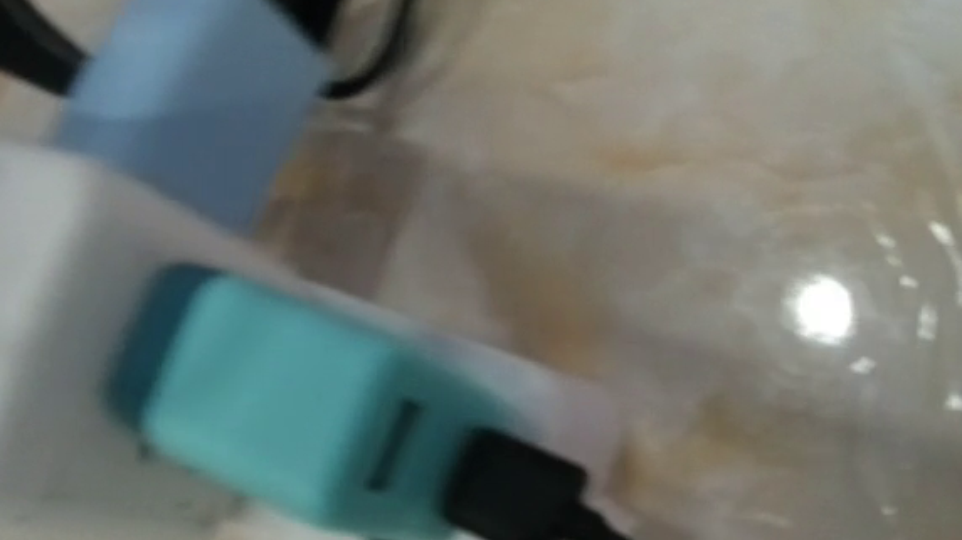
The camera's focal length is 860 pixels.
To grasp the teal plug, the gripper must open about 2.6 cm.
Looking through the camera, the teal plug is about 10.3 cm away.
